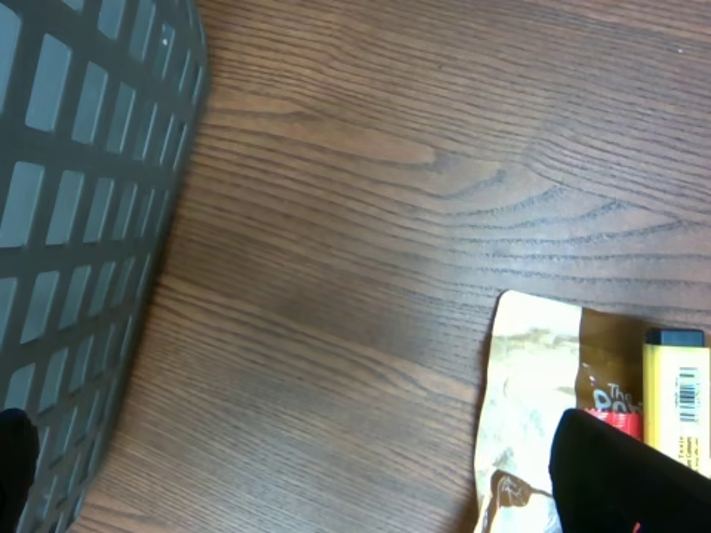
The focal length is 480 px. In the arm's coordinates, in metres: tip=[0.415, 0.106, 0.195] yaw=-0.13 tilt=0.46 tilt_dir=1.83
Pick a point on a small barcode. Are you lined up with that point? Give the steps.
Small barcode: pixel (688, 379)
Going straight down, the gripper lands at: (344, 313)
Gap right in the image ≈ 0.161 m
Gap up in the image ≈ -0.020 m
Image right, in the arm's axes = (cos(yaw), sin(yaw)) = (cos(-0.13), sin(-0.13)) = (0.992, -0.130)
Image up, in the arm's axes = (-sin(yaw), cos(yaw)) = (0.130, 0.992)
Move = gap right × image right + gap up × image up = 0.161 × (0.992, -0.130) + (-0.020) × (0.130, 0.992) = (0.157, -0.041) m
Goal = tip + move = (0.415, 0.106) + (0.157, -0.041) = (0.572, 0.065) m
Length of the move = √(0.157² + (-0.041)²) = 0.162 m
Lined up (within 0.02 m)? 0.162 ≥ 0.02, so no
